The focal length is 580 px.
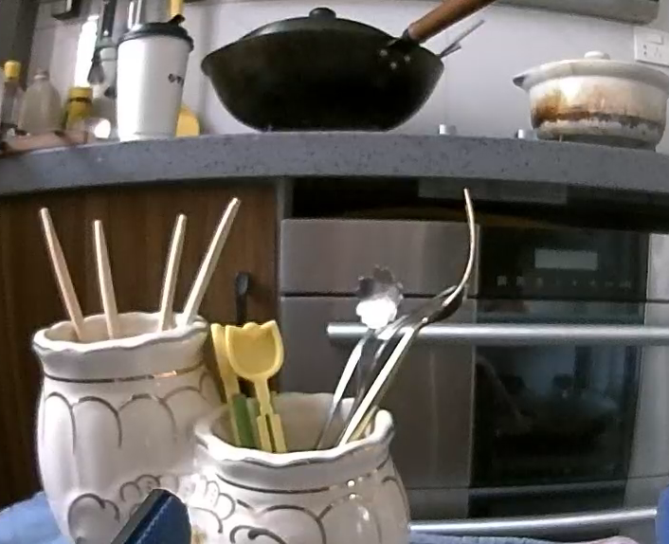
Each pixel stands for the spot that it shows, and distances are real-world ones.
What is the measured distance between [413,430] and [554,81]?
0.576m

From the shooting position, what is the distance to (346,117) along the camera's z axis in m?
0.809

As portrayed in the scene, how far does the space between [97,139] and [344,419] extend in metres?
0.477

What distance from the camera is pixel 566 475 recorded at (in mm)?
592

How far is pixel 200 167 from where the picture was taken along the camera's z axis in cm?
56.8

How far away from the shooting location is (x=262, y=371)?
25.0 cm

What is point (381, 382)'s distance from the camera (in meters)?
0.246

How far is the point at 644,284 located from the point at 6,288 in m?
0.732

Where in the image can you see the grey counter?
(332, 158)

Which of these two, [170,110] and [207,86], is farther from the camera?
[207,86]

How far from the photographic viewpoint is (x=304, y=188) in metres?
0.675

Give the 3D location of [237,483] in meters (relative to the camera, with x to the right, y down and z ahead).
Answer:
(-0.037, 0.076, 0.203)

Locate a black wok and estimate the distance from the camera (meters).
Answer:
(332, 82), 0.763 meters

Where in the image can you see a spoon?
[398, 329]

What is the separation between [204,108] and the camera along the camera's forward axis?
1.157 meters

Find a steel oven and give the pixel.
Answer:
(550,367)

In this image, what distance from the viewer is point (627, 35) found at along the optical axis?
1099 millimetres

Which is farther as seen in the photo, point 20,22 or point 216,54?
point 20,22

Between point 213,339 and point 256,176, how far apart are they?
0.345 m

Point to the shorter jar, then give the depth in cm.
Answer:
(303,518), 19.6 cm

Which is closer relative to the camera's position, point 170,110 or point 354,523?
point 354,523

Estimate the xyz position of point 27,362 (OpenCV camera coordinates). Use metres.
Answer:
(-0.369, 0.097, 0.623)
